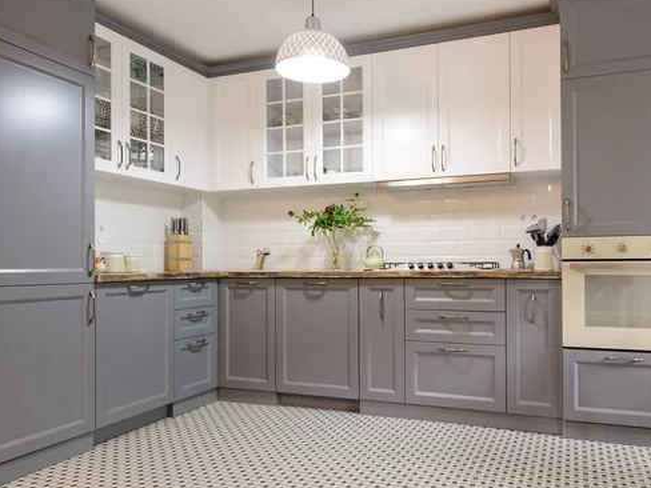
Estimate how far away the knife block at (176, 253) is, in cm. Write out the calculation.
Edge pixels: (177, 234), (177, 272)
Actual size ≈ 28.3 cm
Apparent size = 272 − 234 = 38 px
Focal length ≈ 550 px
Depth = focal length × actual size ÷ apparent size = 550 × 28.3 ÷ 38 = 409.6 cm
